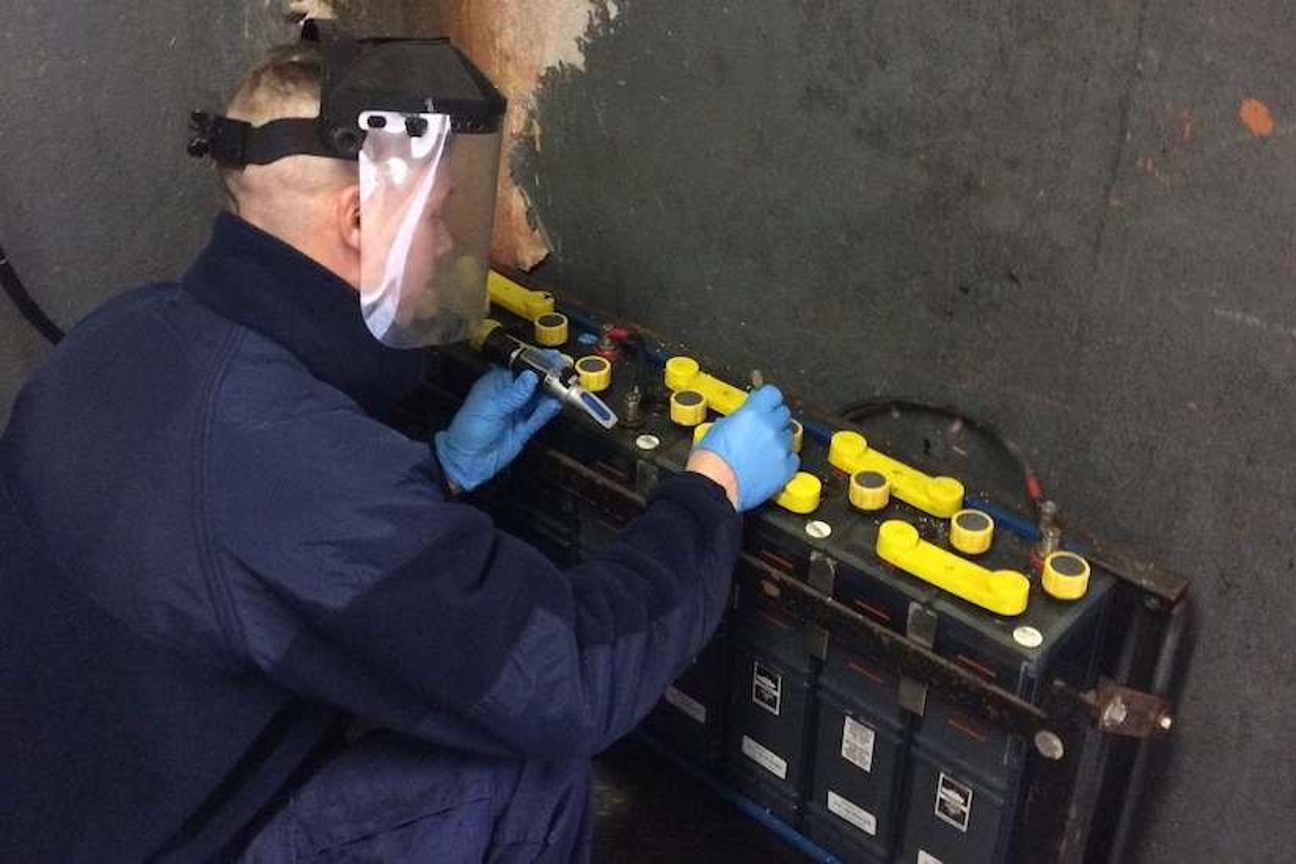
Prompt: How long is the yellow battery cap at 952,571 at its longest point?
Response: 0.15 metres

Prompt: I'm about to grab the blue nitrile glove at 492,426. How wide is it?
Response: 0.08 metres

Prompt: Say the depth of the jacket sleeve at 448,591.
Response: 1.59 metres

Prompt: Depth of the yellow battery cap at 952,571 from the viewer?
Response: 1.74 metres

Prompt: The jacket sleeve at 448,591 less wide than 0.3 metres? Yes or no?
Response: yes

